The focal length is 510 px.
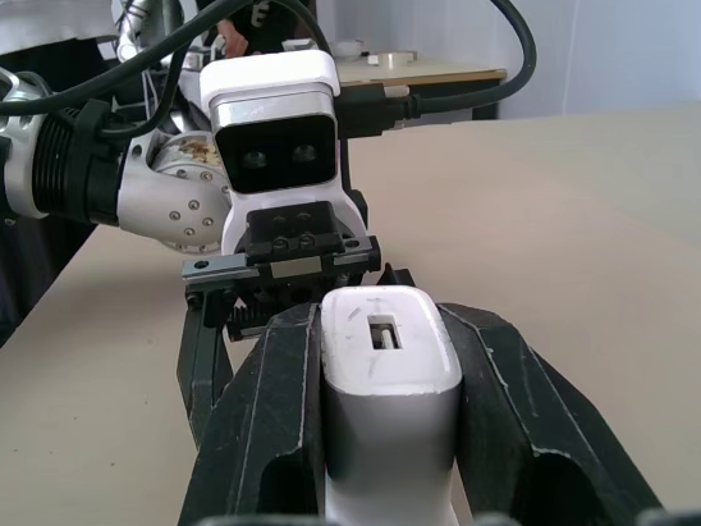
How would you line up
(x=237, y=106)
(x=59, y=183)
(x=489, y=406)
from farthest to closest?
(x=59, y=183) → (x=237, y=106) → (x=489, y=406)

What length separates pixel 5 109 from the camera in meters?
0.20

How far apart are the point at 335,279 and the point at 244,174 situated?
5.2 cm

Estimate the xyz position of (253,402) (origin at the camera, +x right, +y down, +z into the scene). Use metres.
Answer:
(-0.012, 0.018, 0.064)

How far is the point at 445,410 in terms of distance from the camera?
0.246ft

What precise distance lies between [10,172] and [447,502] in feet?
0.81

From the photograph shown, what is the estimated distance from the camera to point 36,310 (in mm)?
303

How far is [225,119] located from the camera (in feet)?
0.54

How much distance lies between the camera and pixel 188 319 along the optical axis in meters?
0.18

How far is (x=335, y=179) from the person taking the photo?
8.12 inches

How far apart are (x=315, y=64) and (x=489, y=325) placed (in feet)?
0.40

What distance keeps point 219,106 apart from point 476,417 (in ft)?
0.43

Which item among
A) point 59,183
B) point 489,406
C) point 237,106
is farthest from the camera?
point 59,183

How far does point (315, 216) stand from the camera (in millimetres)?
200

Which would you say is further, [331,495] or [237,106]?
[237,106]

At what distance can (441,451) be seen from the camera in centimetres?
7.9

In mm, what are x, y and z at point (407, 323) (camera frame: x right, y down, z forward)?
(10, 11, 89)

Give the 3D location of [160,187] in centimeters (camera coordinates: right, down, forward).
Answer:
(-9.5, -3.8, 25.0)

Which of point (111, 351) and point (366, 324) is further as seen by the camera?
point (111, 351)

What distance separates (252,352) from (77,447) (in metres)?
0.16

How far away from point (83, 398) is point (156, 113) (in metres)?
0.13

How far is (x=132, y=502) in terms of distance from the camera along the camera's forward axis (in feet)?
0.55

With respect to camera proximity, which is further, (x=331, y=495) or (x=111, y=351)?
(x=111, y=351)
